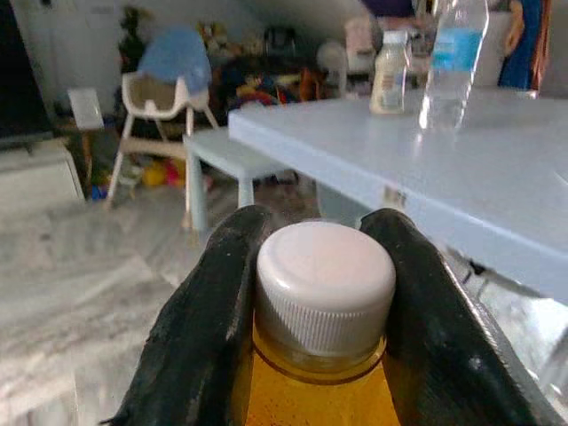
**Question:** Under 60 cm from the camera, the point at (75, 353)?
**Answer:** No

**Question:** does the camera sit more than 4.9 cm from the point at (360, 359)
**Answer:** Yes

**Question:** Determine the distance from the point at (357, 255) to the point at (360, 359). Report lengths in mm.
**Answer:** 20 mm

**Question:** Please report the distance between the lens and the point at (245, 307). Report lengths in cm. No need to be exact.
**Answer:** 6 cm

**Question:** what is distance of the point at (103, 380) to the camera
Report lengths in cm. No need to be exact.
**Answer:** 103 cm

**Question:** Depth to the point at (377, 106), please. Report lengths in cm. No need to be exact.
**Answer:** 67 cm

